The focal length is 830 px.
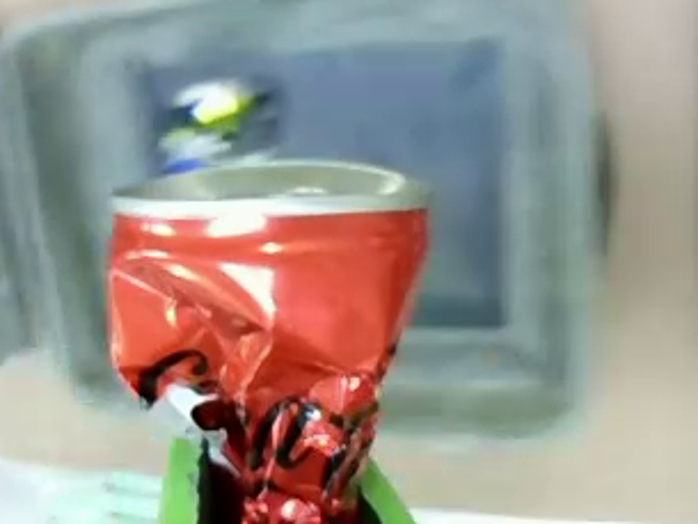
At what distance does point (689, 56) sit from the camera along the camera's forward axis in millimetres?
389

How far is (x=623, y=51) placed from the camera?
0.397 m

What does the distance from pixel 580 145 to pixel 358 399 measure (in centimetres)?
25.0

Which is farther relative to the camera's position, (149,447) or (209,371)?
(149,447)

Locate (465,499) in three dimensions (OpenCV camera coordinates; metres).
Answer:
(0.072, 0.142, 0.489)

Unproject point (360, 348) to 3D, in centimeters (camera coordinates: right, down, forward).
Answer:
(0.2, 1.3, 12.7)

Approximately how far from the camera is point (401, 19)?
0.414 m

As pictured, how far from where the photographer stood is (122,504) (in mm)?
740

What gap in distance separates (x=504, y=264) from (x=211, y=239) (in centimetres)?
33.7

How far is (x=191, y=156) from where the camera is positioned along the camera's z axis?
43.1cm

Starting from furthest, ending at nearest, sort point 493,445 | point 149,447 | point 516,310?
point 149,447
point 516,310
point 493,445

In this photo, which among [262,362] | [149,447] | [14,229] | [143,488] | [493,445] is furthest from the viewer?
[143,488]

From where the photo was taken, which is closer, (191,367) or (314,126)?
(191,367)

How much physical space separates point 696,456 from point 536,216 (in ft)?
0.552

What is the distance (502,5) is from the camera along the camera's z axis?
1.287 feet

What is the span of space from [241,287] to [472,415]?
1.049 feet

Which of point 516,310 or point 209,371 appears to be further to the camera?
point 516,310

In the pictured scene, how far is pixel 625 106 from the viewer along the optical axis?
405 mm

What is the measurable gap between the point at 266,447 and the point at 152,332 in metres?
0.025

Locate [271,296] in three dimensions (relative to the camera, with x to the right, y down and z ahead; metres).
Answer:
(-0.011, 0.005, 0.120)

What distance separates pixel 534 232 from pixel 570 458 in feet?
0.447

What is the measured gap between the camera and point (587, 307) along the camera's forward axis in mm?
363

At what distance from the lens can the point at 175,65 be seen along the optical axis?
17.89 inches
